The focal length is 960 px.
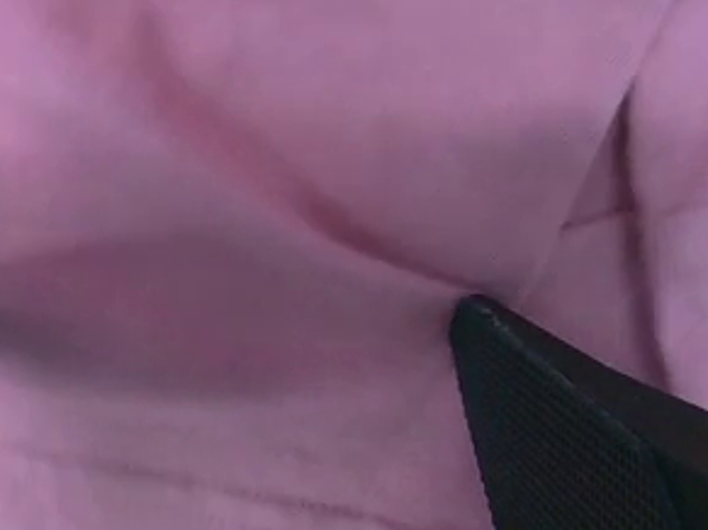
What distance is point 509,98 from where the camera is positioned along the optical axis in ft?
0.460

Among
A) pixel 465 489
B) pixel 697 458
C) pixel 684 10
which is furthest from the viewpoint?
pixel 465 489

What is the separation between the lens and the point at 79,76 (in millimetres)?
141

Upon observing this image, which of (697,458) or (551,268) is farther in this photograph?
(551,268)

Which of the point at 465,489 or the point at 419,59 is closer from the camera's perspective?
the point at 419,59

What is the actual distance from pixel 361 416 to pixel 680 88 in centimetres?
7.0

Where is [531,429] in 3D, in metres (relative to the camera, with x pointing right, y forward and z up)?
(0.021, 0.122, -0.020)

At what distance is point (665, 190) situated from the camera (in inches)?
5.80

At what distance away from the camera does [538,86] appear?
14.0 cm

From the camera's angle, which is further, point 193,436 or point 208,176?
point 193,436

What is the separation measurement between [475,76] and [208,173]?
0.042 m

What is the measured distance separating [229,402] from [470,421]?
0.039 meters

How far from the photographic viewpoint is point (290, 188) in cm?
14.7

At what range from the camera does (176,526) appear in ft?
0.556

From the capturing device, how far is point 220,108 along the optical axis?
0.144 meters

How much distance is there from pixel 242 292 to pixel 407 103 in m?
0.040

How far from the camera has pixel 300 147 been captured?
14.5 centimetres

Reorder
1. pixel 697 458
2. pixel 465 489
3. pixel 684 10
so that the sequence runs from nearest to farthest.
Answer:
pixel 697 458 → pixel 684 10 → pixel 465 489

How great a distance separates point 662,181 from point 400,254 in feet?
0.130

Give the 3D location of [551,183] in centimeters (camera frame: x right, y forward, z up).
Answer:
(2.8, 14.6, 1.2)

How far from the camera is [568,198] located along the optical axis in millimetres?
147

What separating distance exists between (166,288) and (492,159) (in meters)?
0.054

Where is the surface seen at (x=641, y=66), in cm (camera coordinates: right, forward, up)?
(4.0, 14.0, 2.8)
